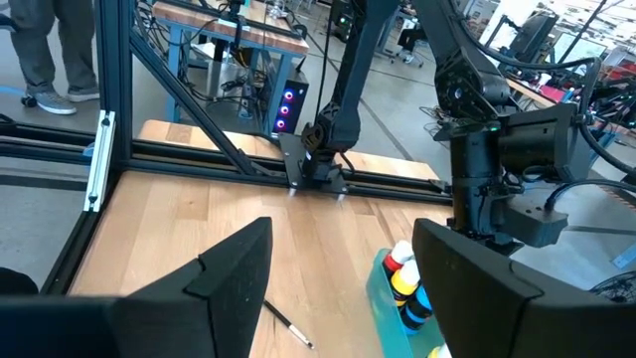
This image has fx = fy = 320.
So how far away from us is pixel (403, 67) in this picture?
5806 mm.

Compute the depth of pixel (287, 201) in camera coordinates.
619 mm.

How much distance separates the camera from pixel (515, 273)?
68 mm.

